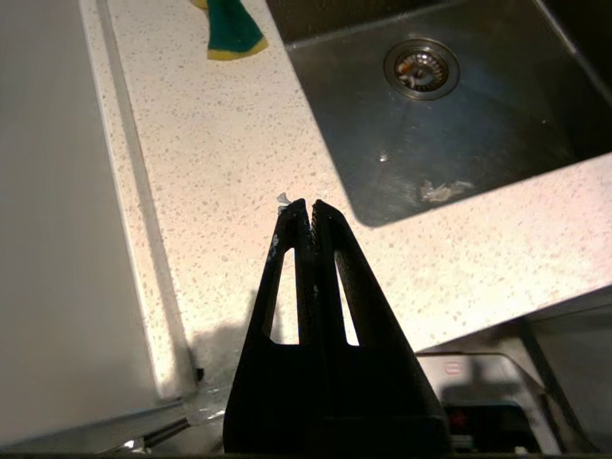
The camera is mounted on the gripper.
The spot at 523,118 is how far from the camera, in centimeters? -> 63.3 cm
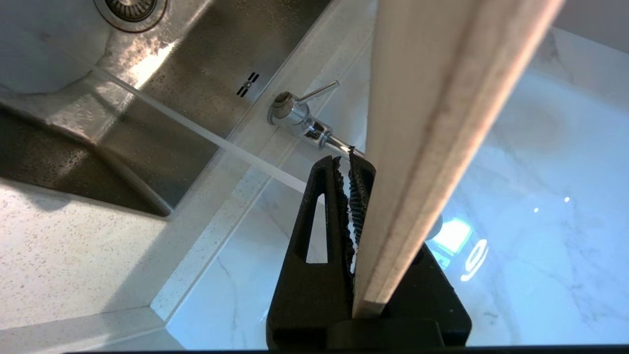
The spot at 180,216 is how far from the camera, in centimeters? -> 49.8 cm
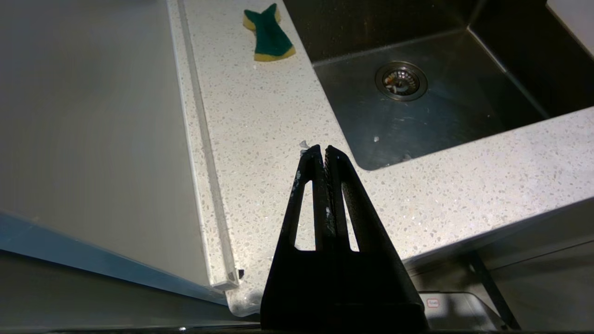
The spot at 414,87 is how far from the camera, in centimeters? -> 67.1 cm
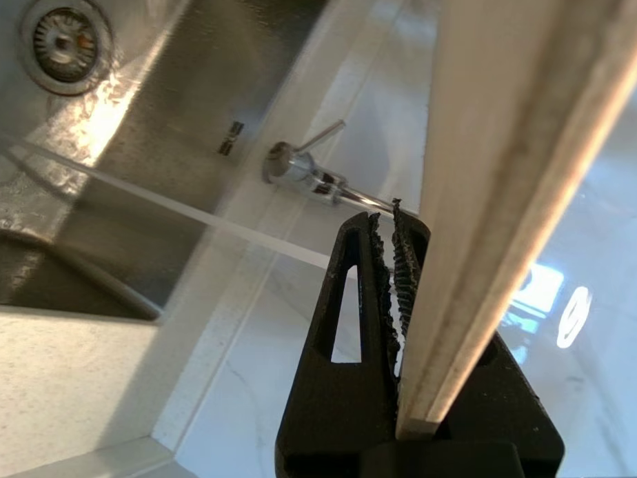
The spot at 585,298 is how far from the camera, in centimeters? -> 56.5 cm
